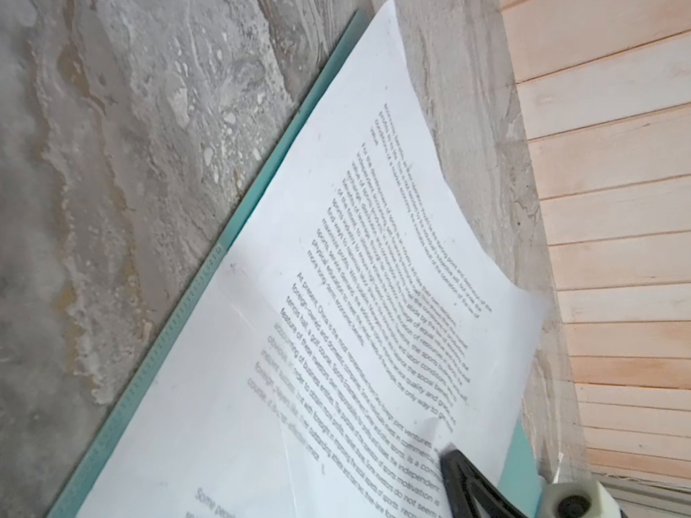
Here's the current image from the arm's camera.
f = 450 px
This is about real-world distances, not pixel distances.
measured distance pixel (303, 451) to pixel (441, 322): 5.5 inches
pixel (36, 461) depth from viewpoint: 3.4 inches
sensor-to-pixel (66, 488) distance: 3.6 inches
